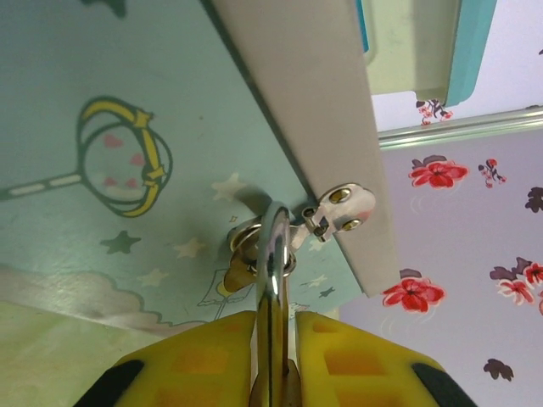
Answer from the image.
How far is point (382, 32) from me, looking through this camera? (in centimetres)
20.6

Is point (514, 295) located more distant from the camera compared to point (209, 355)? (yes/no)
yes

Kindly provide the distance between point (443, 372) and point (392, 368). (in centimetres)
0.9

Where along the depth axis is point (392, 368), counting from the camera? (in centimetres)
6.1

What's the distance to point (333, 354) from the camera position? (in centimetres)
6.9

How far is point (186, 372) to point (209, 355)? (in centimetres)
0.8

